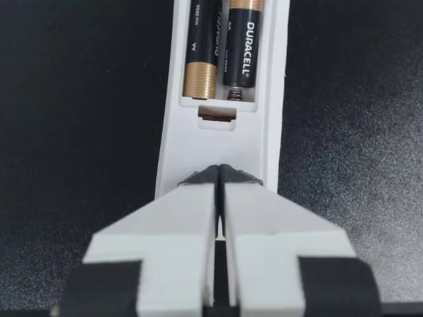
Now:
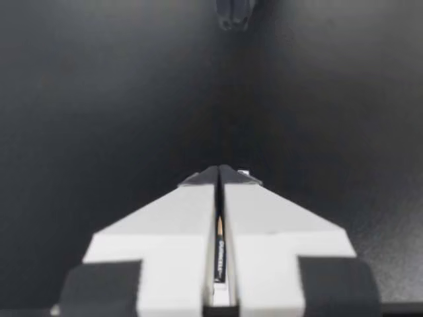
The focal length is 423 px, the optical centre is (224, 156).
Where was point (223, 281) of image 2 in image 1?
[251, 99]
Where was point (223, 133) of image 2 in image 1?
out of view
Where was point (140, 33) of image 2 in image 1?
out of view
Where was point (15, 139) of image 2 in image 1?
out of view
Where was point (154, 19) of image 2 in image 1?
out of view
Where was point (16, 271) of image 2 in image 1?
out of view
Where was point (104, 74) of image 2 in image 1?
out of view
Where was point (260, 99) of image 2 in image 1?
out of view
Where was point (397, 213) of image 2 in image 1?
out of view
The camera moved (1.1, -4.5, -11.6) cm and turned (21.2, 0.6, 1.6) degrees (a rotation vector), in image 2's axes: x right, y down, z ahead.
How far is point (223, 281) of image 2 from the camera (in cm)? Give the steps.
In image 1: (251, 99)
Lens distortion: small
Corrected for the turn = (251, 99) rotated by (-21.2, -0.6, -1.6) degrees = (248, 257)
Shift in x = 248 − 223 = 25 px
Pixels from centre = 248 − 224 = 24 px
Depth = (focal length × move right − pixels from centre × move ahead) ÷ shift = (423 × 1.1 − 24 × (-11.6)) ÷ 25 = (465.3 − (-278.4)) ÷ 25 = 743.7 ÷ 25 = 29.7 cm
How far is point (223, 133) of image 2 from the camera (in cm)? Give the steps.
In image 1: out of view, so can't triangulate
Depth ≈ 36.7 cm
